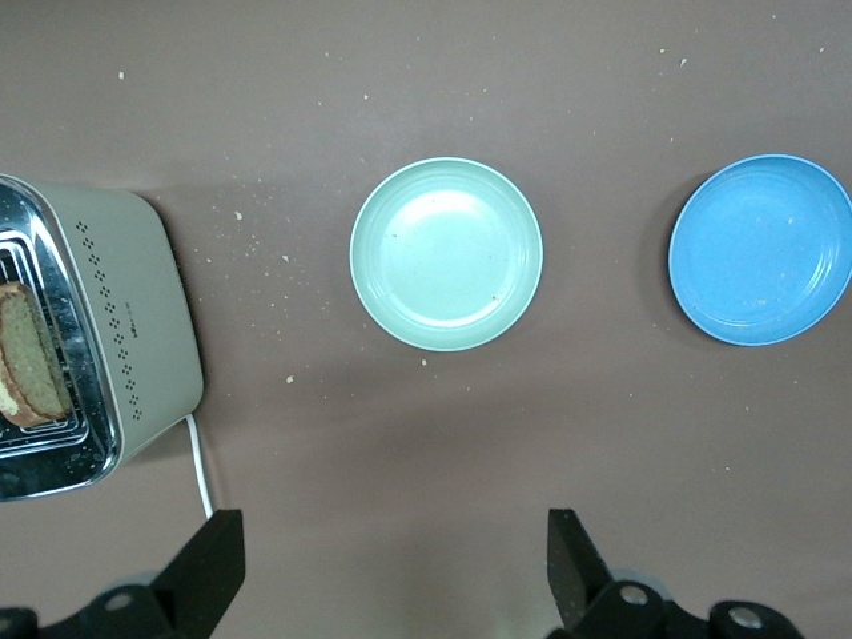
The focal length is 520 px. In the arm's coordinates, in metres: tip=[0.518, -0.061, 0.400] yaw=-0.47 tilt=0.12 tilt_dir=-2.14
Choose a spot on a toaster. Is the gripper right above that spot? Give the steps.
Toaster: pixel (89, 249)
Spot straight below the gripper: (424, 307)
Gap right in the image ≈ -0.258 m
Gap up in the image ≈ 0.077 m
Image right, in the arm's axes = (cos(yaw), sin(yaw)) = (cos(-0.47), sin(-0.47)) = (0.892, -0.453)
Image up, in the arm's axes = (-sin(yaw), cos(yaw)) = (0.453, 0.892)
Move = gap right × image right + gap up × image up = -0.258 × (0.892, -0.453) + 0.077 × (0.453, 0.892) = (-0.195, 0.186) m
Goal = tip + move = (0.518, -0.061) + (-0.195, 0.186) = (0.323, 0.125) m
Distance to move = √((-0.195)² + 0.186²) = 0.269 m
Lined up (within 0.02 m)? 0.269 ≥ 0.02, so no
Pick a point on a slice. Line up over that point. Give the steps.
Slice: pixel (33, 393)
Spot straight below the gripper: (424, 307)
Gap right in the image ≈ -0.276 m
Gap up in the image ≈ -0.021 m
Image right, in the arm's axes = (cos(yaw), sin(yaw)) = (cos(-0.47), sin(-0.47)) = (0.892, -0.453)
Image up, in the arm's axes = (-sin(yaw), cos(yaw)) = (0.453, 0.892)
Move = gap right × image right + gap up × image up = -0.276 × (0.892, -0.453) + (-0.021) × (0.453, 0.892) = (-0.256, 0.106) m
Goal = tip + move = (0.518, -0.061) + (-0.256, 0.106) = (0.262, 0.045) m
Distance to move = √((-0.256)² + 0.106²) = 0.277 m
Already lined up (within 0.02 m)? 0.277 ≥ 0.02, so no
